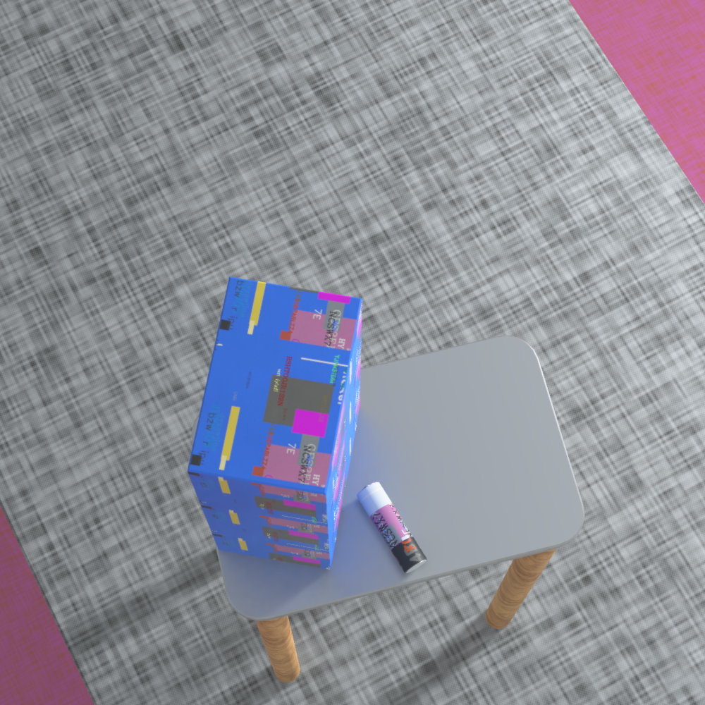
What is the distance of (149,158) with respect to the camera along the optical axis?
1245mm

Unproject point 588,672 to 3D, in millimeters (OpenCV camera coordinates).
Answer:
(172, 234, 1111)

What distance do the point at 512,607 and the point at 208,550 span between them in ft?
0.799

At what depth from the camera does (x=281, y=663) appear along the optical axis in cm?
101.0

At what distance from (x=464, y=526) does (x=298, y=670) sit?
12.39 inches

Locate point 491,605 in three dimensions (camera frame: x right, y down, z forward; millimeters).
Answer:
(98, 180, 1082)

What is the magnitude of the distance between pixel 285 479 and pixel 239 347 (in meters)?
0.064

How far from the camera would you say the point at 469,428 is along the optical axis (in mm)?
848

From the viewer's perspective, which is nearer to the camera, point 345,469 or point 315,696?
point 345,469

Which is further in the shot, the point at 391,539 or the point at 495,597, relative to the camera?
the point at 495,597

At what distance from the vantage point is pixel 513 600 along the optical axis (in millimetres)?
1006

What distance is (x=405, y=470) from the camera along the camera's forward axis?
33.06 inches

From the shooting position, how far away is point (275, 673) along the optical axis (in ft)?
3.574

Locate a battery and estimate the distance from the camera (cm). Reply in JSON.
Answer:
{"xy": [391, 527], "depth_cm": 81.5}

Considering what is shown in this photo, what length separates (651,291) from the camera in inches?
47.58

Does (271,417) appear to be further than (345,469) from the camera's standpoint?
No

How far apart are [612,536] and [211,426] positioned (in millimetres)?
551

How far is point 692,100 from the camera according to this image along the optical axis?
2125mm
